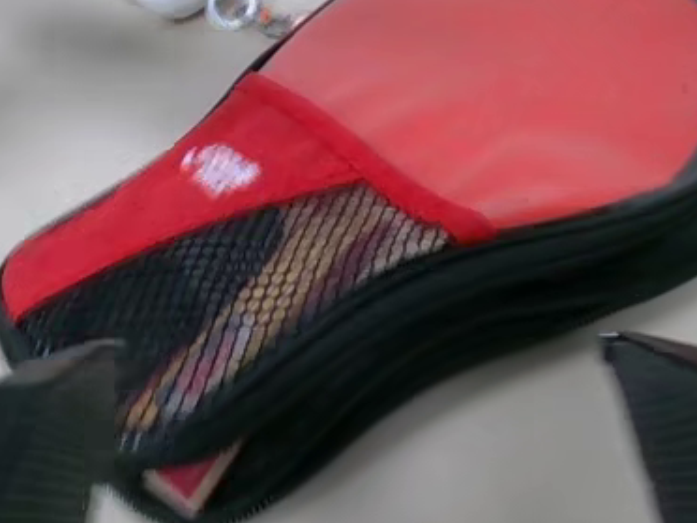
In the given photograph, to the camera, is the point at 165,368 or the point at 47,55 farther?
the point at 47,55

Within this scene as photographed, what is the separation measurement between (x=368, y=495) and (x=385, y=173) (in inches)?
3.30

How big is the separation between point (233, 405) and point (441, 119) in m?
0.101

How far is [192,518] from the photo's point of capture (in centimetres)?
17.4

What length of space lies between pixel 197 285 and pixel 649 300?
117 mm

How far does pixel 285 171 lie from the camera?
8.31 inches

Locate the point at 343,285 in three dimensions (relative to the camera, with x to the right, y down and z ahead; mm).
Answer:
(-1, 6, 181)

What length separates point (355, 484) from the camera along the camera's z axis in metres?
0.181

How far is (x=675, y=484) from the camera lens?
90 mm

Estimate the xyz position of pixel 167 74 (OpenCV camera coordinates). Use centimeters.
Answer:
(-7.5, -7.7, 30.4)

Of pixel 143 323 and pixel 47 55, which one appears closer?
pixel 143 323

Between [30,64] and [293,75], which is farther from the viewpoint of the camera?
[30,64]

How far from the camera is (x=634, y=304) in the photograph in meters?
0.196

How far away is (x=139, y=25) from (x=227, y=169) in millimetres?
150

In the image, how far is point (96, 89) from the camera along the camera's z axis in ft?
1.010

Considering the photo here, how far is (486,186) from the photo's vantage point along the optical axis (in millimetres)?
194

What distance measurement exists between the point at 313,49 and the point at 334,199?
2.84 inches

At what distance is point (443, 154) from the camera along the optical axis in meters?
0.204

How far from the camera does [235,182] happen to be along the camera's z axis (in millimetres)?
213

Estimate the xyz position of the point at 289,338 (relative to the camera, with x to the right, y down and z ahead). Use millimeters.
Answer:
(-14, 18, 175)

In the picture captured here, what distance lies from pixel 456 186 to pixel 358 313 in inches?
1.73
